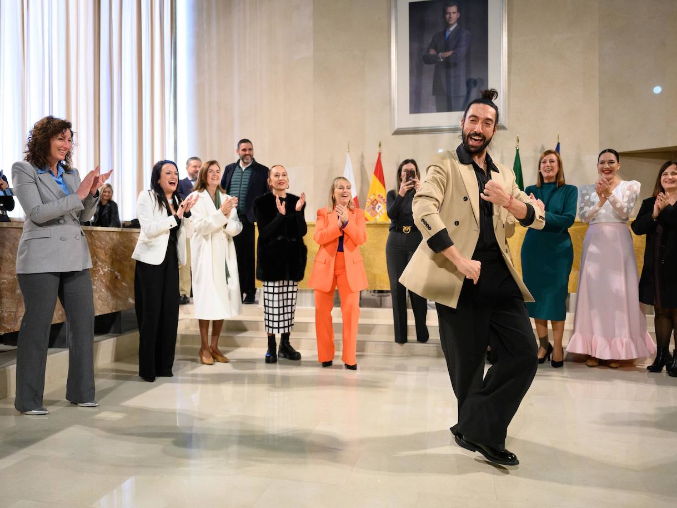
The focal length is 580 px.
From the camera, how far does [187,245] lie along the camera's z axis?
7360 millimetres

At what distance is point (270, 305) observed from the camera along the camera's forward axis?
202 inches

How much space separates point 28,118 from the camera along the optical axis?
21.5 ft

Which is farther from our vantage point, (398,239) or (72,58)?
(72,58)

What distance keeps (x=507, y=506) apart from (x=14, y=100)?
6.57 meters

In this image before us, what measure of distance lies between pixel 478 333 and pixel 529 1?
7.41 m

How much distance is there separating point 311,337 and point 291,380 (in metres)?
1.43

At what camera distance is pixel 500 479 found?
8.29 feet

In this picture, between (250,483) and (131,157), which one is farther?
(131,157)

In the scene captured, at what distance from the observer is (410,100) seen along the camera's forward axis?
883cm

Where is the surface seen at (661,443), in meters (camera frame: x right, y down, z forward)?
(1.69, 0.99, 3.00)

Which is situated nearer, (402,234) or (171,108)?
(402,234)

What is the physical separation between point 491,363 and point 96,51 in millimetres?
6334

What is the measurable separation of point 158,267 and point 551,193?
3240 mm

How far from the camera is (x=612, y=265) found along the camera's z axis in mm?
4809

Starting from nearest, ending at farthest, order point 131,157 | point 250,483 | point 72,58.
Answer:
1. point 250,483
2. point 72,58
3. point 131,157

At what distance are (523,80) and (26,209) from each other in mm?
7168

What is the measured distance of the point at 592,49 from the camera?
8229 mm

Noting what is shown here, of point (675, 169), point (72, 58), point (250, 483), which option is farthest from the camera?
point (72, 58)

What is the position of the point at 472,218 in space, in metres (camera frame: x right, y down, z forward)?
(0.60, -0.16, 2.59)

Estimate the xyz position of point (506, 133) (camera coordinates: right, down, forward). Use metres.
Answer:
(2.49, -1.79, 8.53)

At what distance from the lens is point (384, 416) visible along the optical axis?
350 centimetres

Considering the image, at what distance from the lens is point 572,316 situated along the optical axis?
20.2 ft
